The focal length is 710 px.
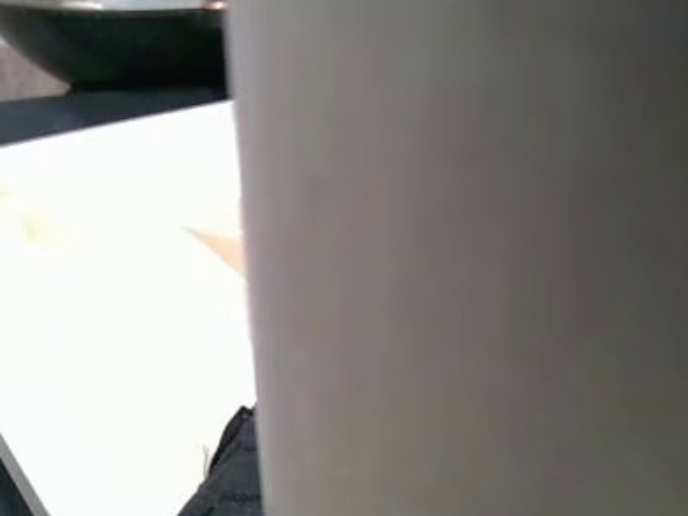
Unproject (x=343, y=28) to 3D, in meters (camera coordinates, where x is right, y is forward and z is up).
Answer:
(0.000, 0.047, 0.015)

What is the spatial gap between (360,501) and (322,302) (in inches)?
0.72

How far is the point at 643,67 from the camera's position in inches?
1.67

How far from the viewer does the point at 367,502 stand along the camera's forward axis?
6.0 centimetres

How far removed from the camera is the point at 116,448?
0.810ft

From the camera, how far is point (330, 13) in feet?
0.156

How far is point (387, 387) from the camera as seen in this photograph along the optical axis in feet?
0.179

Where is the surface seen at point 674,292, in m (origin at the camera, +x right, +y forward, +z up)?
(0.022, 0.045, -0.002)

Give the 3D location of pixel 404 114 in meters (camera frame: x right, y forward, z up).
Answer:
(0.004, 0.047, 0.009)

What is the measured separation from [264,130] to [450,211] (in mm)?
17

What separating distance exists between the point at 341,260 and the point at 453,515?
0.023 m

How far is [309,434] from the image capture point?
0.201 ft

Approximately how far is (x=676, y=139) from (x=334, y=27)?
0.076ft

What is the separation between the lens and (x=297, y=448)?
0.063m

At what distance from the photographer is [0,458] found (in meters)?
0.263

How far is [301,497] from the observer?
0.211 ft
